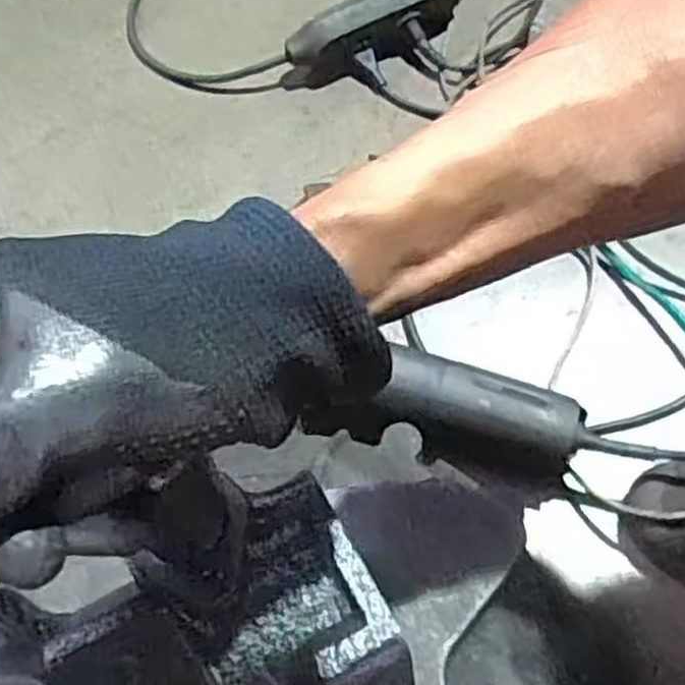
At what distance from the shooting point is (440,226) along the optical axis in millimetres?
238

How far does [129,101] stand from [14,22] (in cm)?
19.0

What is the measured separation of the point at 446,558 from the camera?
40.4 cm

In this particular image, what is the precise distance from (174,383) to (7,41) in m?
0.782

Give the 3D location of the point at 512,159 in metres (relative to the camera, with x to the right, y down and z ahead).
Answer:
(0.051, -0.055, 0.240)

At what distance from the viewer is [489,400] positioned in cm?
55.3

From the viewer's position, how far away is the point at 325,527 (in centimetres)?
31.4

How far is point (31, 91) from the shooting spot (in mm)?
800

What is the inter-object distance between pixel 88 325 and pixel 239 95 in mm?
656

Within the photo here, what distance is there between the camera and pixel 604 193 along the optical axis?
0.823ft

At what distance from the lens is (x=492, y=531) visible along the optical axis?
16.13 inches

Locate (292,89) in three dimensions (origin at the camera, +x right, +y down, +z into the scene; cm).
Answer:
(-5.0, -25.5, 79.7)

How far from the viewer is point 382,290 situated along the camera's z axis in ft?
0.781

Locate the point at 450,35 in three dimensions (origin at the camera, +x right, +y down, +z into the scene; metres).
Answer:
(0.111, -0.318, 0.817)

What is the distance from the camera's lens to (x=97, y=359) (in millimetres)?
190

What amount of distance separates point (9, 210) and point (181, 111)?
0.617ft

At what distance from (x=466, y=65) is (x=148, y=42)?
334 mm
